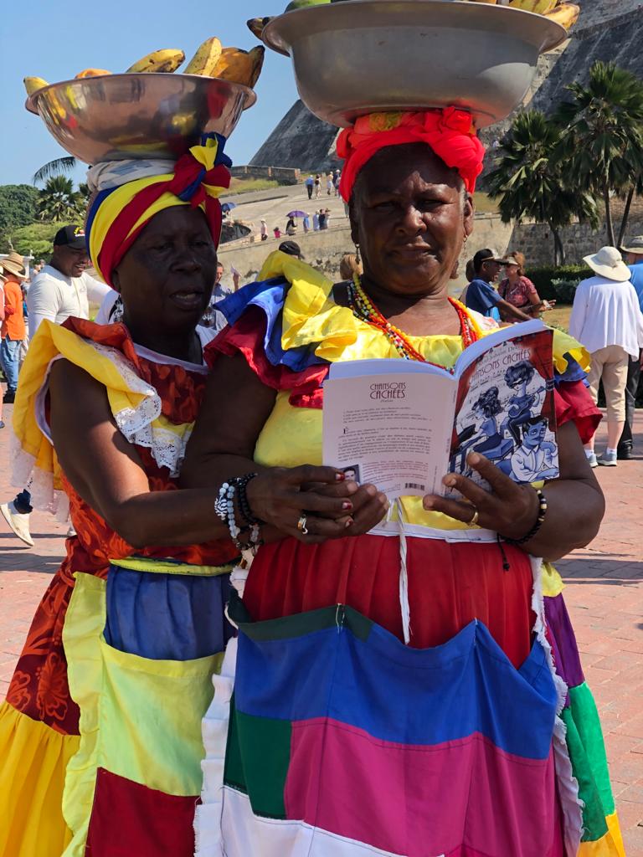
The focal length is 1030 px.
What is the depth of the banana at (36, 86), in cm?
266.2
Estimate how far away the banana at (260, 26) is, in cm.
241.6
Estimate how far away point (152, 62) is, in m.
2.57
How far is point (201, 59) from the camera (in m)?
2.61
